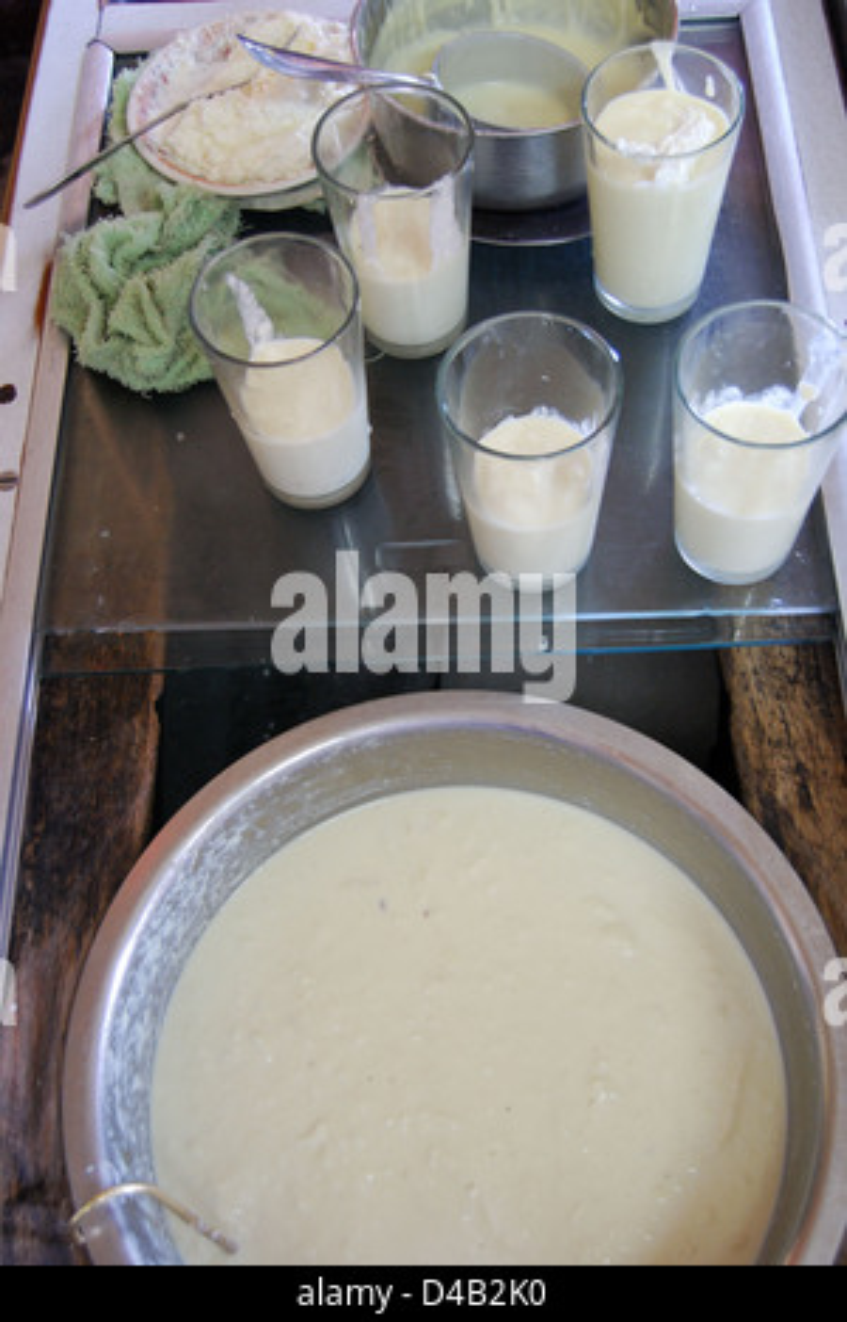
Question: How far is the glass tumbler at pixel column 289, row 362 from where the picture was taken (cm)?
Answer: Roughly 88.6 cm.

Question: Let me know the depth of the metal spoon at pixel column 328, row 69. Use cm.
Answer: Maybe 99.9 cm.

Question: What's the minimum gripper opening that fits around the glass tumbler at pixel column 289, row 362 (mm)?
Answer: 72 mm

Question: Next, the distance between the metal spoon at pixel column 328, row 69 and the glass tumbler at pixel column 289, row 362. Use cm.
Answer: 20.2 cm or so.

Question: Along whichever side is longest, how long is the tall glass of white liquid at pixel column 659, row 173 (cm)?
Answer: Looks like 13.5 cm.

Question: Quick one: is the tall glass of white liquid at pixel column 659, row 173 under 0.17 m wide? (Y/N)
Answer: Y

